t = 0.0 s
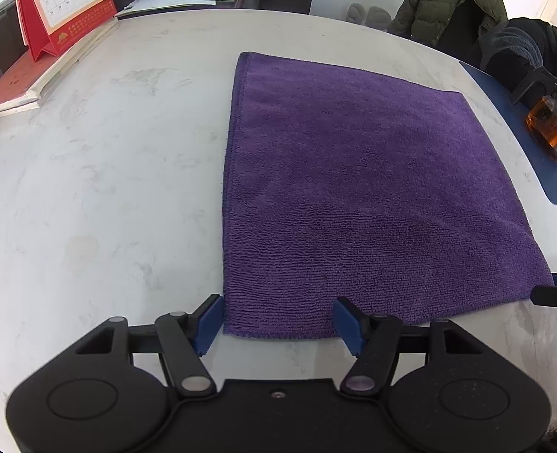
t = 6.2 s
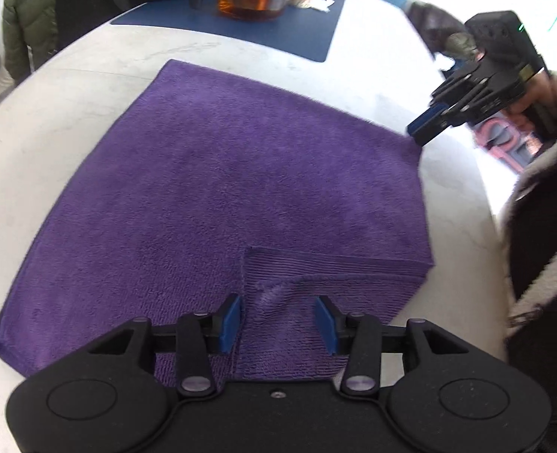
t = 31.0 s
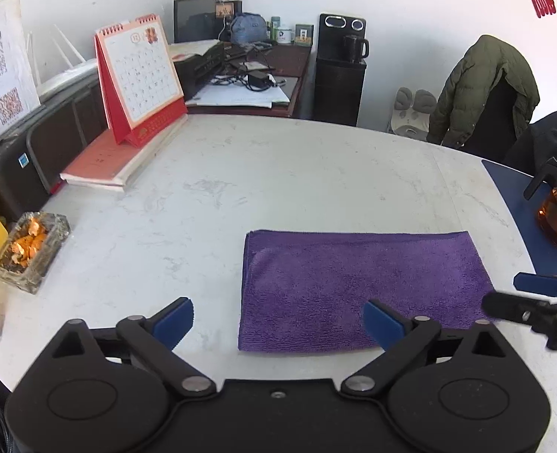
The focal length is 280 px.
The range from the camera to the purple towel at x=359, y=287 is 303 millimetres.
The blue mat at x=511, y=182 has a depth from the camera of 475 millimetres.
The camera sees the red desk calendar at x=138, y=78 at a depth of 414 millimetres.
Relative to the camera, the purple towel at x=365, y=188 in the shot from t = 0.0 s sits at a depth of 211 millimetres.
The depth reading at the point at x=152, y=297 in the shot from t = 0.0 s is 156 millimetres.
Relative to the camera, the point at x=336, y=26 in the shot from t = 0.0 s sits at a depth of 397 millimetres.
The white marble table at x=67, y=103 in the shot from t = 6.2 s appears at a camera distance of 204 millimetres.
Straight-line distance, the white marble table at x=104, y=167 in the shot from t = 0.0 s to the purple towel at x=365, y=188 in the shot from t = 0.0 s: 216 millimetres.
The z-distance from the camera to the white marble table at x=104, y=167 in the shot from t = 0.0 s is 198 millimetres.
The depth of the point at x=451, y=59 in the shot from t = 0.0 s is 436 millimetres.
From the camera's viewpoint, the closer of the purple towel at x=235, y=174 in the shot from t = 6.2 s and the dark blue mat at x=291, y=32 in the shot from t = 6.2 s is the purple towel.
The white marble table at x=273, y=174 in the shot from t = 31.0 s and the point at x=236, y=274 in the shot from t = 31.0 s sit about 195 millimetres from each other.
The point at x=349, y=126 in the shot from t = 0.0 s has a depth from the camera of 245 millimetres.
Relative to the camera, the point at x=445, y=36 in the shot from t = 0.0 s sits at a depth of 799 millimetres.
